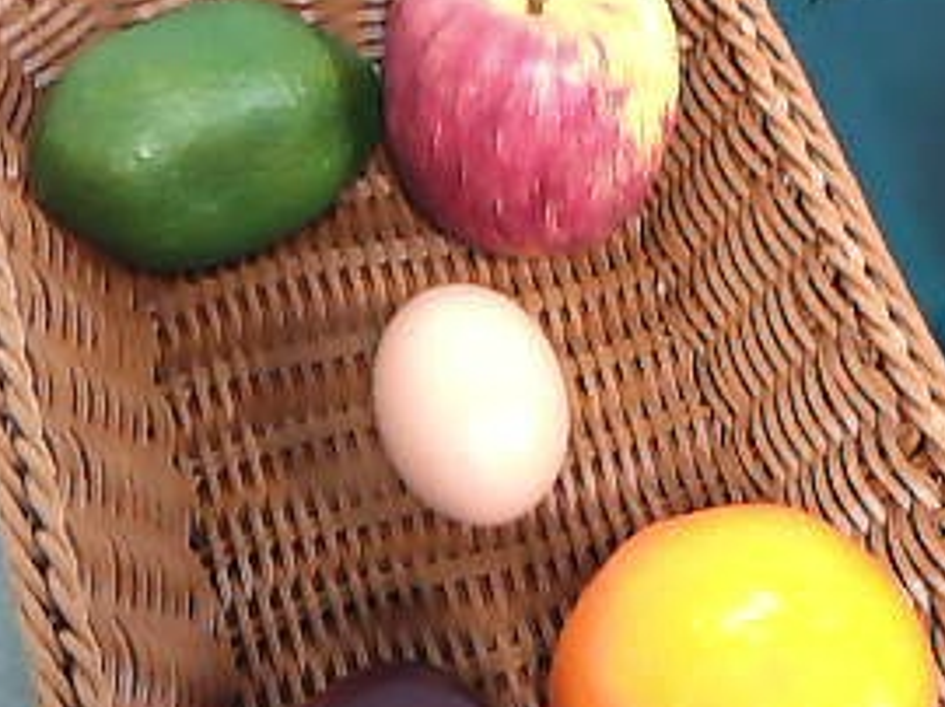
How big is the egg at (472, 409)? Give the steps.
Actual span ≈ 5.6 cm
Opposite edges: (472, 285), (472, 523)
Apparent span = 523 − 285 = 238 px
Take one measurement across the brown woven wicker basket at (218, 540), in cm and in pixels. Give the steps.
Actual span ≈ 19.6 cm
Opposite edges: (20, 608), (932, 347)
Apparent span = √((932 − 20)² + (608 − 347)²) = 949 px
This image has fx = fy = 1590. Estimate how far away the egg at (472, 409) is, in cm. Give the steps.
Depth = focal length × actual span / apparent span = 1590 × 5.6 / 238 = 37.4 cm
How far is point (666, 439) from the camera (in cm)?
39.2
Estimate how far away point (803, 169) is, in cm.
36.5
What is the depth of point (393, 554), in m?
0.372
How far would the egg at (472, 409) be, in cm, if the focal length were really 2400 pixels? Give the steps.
Depth = focal length × actual span / apparent span = 2400 × 5.6 / 238 = 56.5 cm
